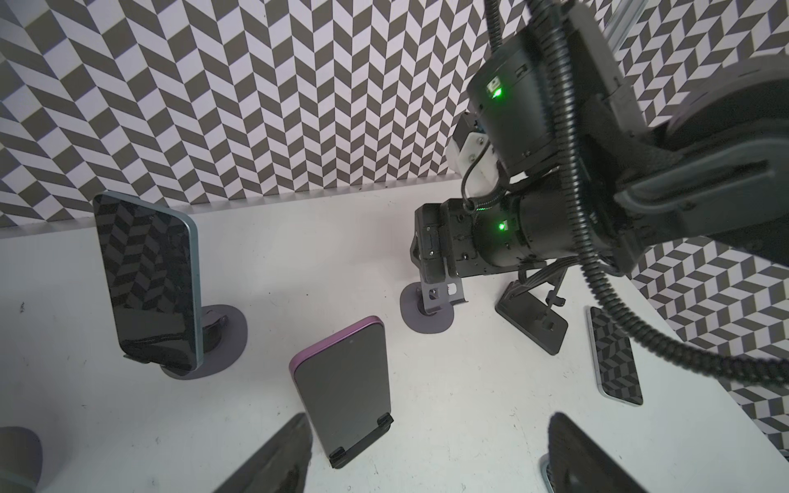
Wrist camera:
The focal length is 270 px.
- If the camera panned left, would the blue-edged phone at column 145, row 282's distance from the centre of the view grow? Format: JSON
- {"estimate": "no"}
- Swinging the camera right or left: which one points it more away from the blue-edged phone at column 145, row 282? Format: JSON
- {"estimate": "right"}
